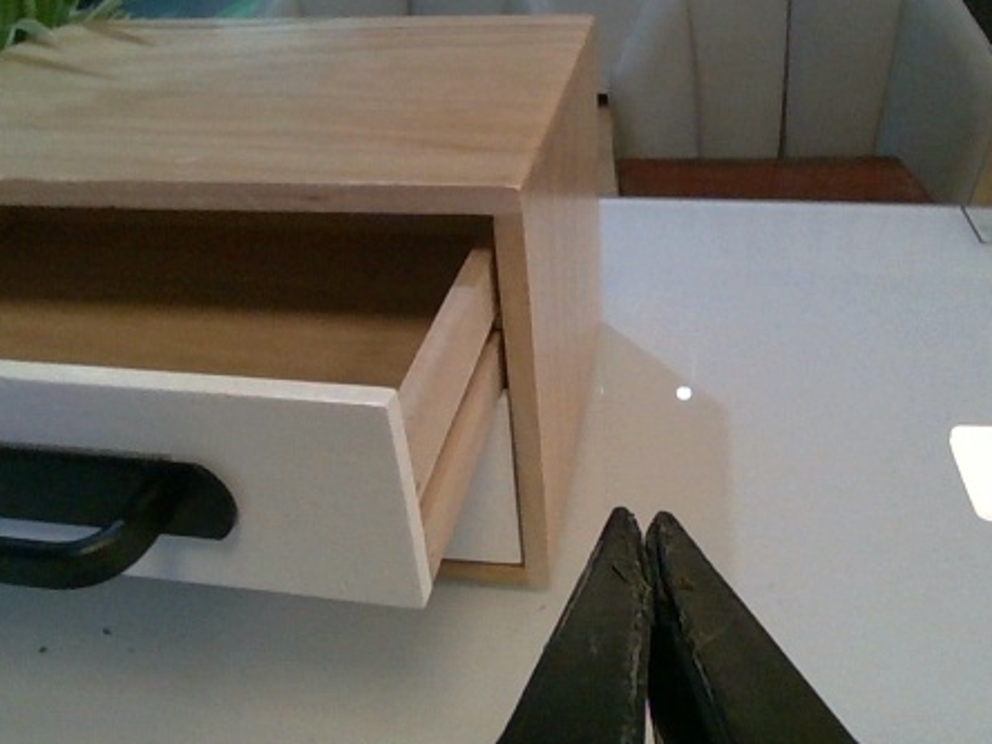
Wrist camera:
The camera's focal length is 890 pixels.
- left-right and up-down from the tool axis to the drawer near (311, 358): left by 4.7 in, down by 5.0 in
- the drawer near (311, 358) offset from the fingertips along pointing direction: 9.8 in
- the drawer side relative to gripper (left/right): left
